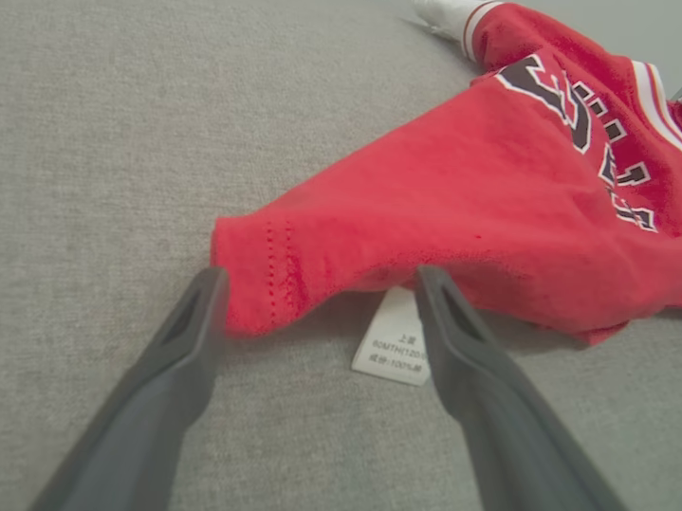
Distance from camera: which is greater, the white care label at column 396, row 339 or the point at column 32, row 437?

white care label at column 396, row 339

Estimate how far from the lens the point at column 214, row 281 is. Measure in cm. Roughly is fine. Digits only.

10

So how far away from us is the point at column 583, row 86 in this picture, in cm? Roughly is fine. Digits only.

29

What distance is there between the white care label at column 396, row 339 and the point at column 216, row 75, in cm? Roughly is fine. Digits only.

15

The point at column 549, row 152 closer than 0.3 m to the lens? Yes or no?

yes

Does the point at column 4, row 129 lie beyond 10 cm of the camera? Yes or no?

yes

